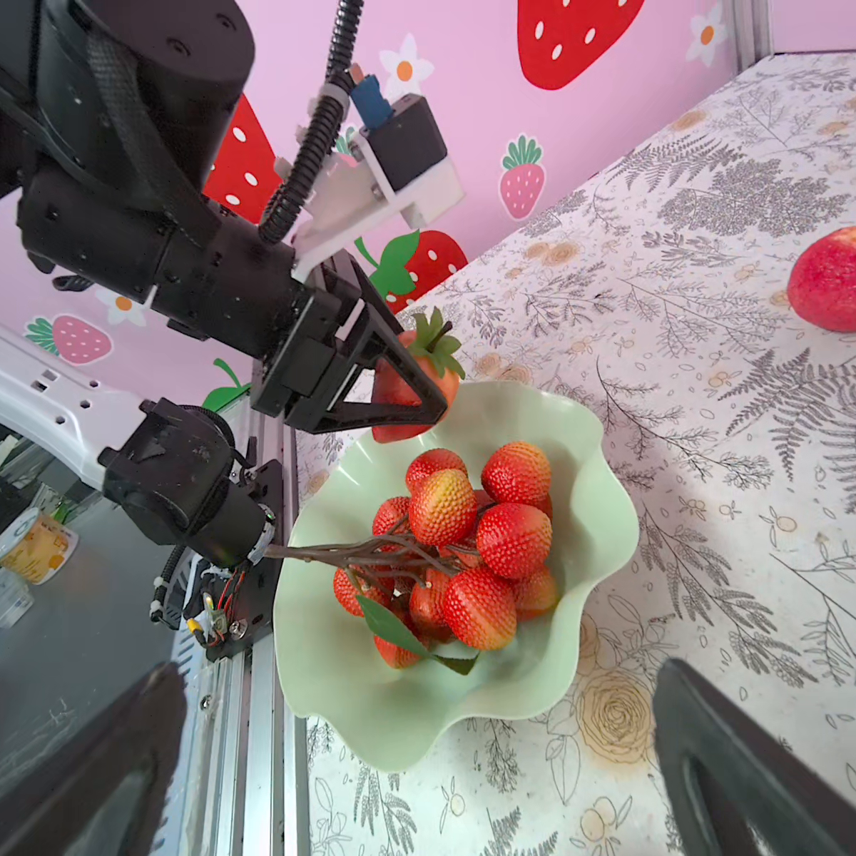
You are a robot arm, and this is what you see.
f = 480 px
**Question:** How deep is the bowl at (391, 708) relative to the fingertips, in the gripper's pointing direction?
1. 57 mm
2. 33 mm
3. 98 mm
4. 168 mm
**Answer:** 3

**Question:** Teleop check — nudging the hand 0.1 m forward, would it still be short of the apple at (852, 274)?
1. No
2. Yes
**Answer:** 2

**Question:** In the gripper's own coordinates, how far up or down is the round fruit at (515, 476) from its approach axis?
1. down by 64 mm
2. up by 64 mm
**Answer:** 1

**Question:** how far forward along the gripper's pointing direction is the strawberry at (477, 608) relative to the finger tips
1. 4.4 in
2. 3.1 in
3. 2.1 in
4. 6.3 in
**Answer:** 1

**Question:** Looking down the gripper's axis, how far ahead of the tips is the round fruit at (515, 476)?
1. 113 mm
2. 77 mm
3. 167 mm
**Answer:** 3

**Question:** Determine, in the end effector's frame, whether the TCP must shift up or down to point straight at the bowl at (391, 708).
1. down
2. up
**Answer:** 1

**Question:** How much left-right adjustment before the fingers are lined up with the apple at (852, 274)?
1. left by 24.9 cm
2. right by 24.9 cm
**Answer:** 2

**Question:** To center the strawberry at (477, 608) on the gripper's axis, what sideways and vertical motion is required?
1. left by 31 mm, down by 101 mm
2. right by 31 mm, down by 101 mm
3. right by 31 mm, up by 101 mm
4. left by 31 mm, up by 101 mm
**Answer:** 2

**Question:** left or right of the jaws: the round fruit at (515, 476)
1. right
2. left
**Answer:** 1

